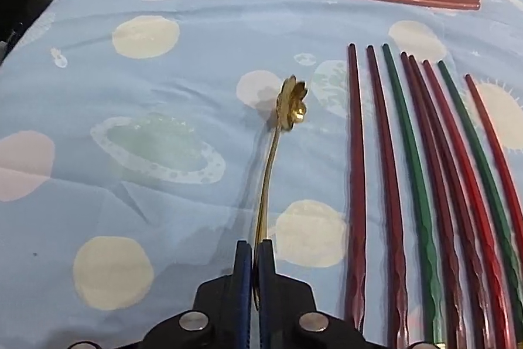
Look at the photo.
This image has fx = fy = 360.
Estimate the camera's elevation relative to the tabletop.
Approx. 146 mm
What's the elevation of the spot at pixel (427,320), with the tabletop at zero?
Approx. 0 mm
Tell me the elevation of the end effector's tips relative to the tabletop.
Approx. 19 mm
